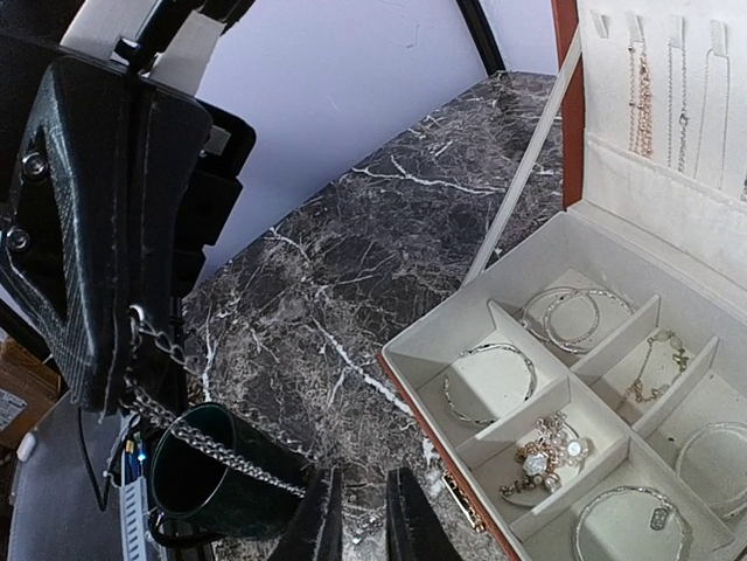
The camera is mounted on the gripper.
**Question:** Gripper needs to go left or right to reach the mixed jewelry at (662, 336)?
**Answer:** right

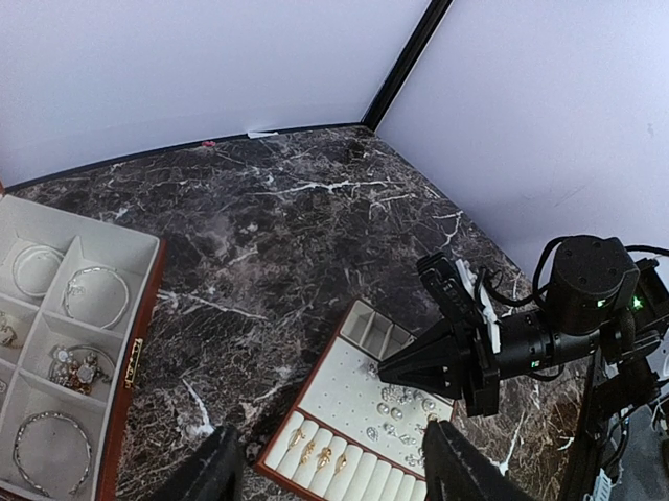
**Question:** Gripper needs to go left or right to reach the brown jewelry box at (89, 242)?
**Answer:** left

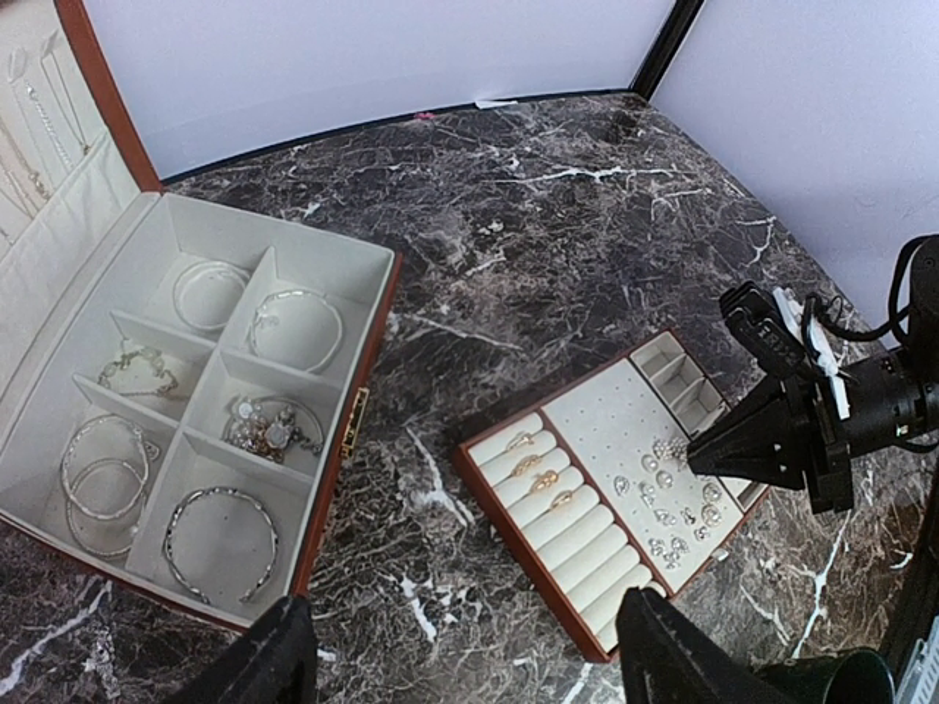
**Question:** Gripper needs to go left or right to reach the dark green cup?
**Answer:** right

